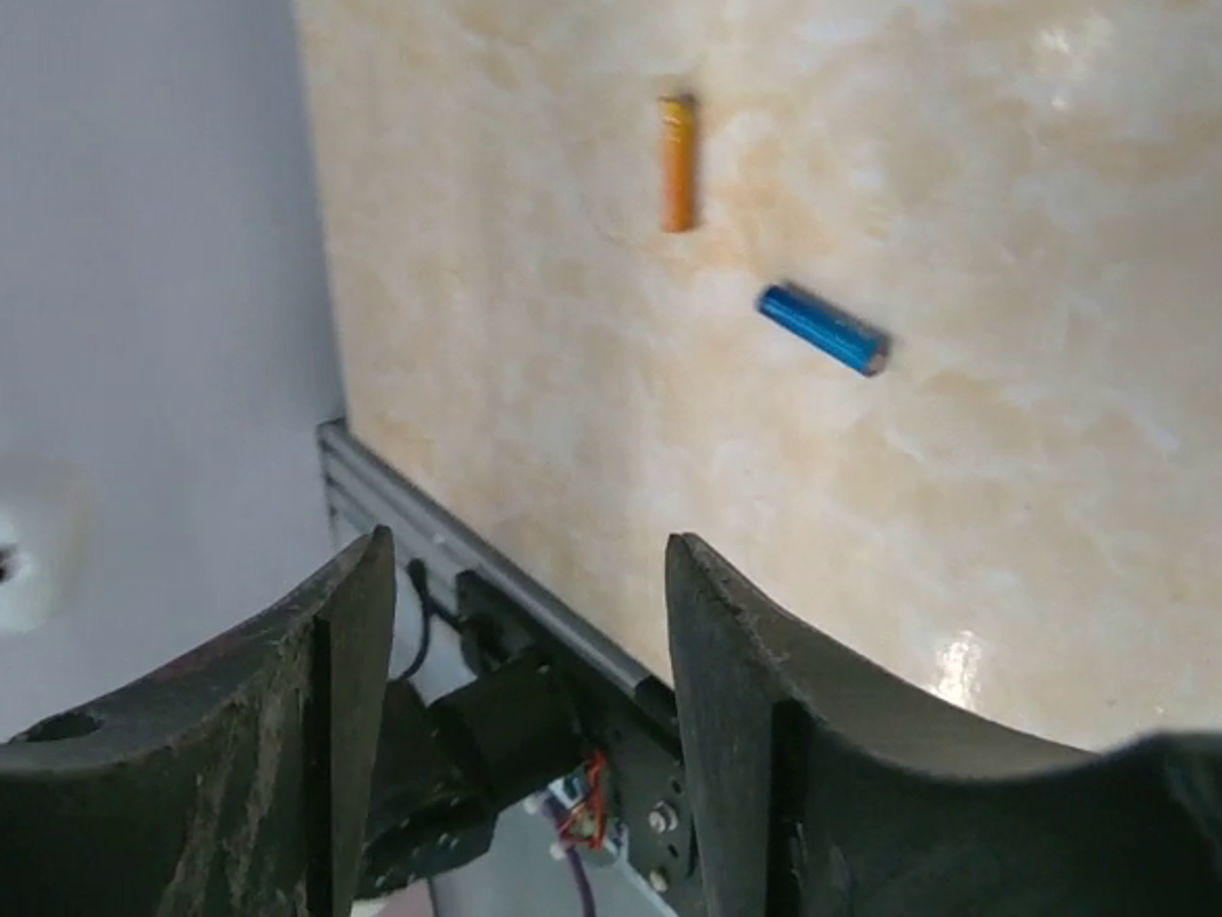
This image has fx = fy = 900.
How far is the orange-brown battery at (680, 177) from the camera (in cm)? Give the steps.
Real size ≈ 4.3 cm
Edges: (677, 96), (682, 231)
Size in the image = √((682 - 677)² + (231 - 96)²) = 135 px
Distance from the camera = focal length · real size / size in the image = 900 · 4.3 / 135 = 28.7 cm
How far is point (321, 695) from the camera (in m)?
0.093
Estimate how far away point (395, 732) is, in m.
0.394
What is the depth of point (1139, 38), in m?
0.184
